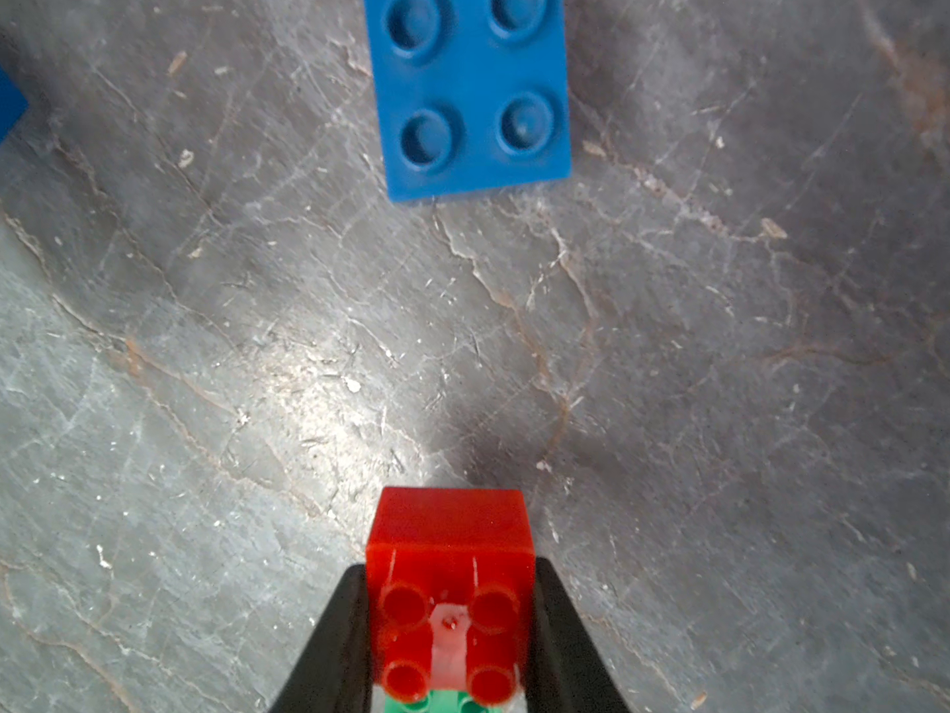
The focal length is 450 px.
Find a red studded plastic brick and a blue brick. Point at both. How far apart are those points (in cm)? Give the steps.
Red studded plastic brick: at (451, 541), depth ≈ 8.5 cm
Blue brick: at (464, 28), depth ≈ 7.2 cm
Difference in the image plane ≈ 8.2 cm
Depth difference = 8.5 - 7.2 = 1.3 cm
Straight-line distance = sqrt(difference in the image plane^2 + depth difference^2) = sqrt(8.2^2 + 1.3^2) = 8.3 cm
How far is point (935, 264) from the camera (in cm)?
10.6
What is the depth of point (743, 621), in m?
0.129
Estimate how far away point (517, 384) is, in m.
0.122
